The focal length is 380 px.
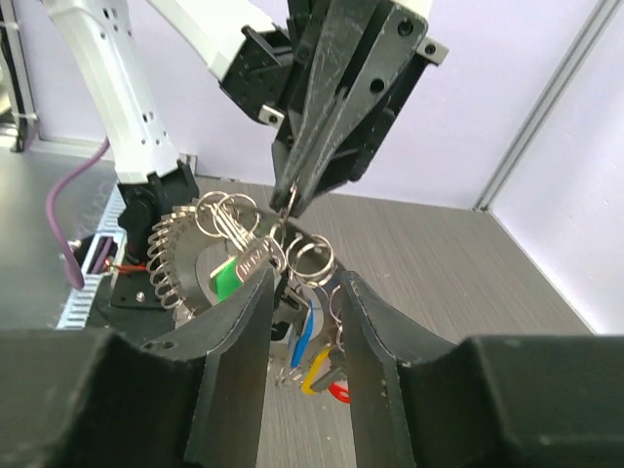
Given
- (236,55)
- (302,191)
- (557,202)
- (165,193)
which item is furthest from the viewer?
(557,202)

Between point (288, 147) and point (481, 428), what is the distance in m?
0.21

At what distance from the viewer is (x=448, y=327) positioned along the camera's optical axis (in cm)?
58.9

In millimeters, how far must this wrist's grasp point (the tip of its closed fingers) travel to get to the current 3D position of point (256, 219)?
46

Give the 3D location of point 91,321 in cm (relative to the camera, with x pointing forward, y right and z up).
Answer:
(44.7, -26.3, -10.4)

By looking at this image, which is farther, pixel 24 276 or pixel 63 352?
pixel 24 276

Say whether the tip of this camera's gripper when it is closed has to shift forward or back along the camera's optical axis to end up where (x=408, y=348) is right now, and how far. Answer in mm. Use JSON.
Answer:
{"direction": "back", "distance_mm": 77}

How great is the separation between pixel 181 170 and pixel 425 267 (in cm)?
45.1

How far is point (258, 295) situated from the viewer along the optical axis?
0.11 metres

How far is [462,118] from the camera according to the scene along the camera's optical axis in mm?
832

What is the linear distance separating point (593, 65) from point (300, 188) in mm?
849

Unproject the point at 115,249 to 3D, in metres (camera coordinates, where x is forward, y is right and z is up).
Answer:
(0.547, -0.285, -0.023)

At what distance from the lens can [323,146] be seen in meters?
0.19

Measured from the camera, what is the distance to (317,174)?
0.599 ft

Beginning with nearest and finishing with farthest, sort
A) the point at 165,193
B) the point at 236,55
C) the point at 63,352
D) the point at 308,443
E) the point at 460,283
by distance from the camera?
the point at 63,352
the point at 236,55
the point at 308,443
the point at 165,193
the point at 460,283

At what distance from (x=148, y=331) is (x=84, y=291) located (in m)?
0.10

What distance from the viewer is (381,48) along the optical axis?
0.20 metres

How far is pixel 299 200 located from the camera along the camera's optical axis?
180mm

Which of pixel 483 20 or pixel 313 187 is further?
pixel 483 20

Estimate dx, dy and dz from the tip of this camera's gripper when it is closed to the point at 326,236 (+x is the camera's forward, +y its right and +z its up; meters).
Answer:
(0.544, 0.026, 0.013)

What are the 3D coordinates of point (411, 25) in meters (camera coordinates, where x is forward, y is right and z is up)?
(0.195, 0.051, 0.107)

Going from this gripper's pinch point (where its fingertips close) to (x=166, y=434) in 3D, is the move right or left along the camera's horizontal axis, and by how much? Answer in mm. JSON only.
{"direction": "left", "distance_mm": 16}

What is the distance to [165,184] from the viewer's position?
45.2 cm

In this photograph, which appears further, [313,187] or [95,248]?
[95,248]

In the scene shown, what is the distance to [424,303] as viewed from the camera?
2.024ft

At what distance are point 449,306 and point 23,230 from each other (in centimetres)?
65.1

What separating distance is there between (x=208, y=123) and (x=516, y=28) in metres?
0.62
